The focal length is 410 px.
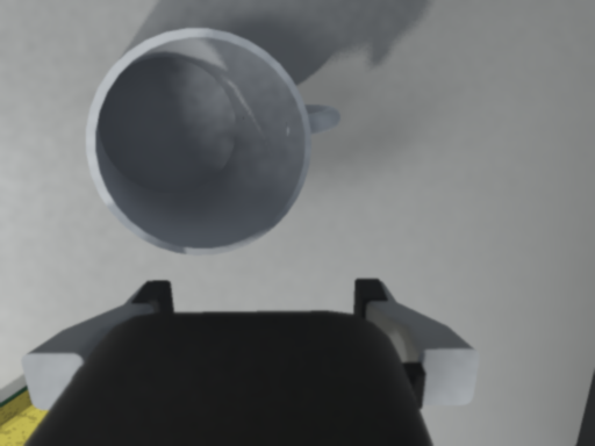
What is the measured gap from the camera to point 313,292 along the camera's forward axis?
0.347 meters

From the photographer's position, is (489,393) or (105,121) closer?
(105,121)

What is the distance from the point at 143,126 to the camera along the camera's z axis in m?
0.254

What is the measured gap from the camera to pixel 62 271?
26.2 centimetres

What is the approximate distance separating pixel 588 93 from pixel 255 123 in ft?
1.219

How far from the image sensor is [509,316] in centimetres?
46.9

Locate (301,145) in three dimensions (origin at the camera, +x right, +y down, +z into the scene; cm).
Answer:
(0.2, -3.5, 18.6)

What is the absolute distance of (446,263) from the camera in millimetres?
403

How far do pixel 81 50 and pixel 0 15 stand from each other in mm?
39

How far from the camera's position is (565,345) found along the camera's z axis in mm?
536

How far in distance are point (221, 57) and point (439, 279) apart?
30.3 centimetres

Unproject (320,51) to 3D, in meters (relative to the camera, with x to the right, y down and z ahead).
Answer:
(0.016, -0.120, 0.291)

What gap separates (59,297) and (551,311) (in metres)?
0.520

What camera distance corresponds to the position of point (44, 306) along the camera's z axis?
10.39 inches

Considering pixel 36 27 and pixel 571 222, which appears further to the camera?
pixel 571 222

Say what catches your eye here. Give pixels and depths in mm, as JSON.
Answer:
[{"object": "mug", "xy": [200, 141], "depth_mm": 271}]

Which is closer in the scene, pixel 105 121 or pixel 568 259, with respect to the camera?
pixel 105 121

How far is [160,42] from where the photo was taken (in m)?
0.148
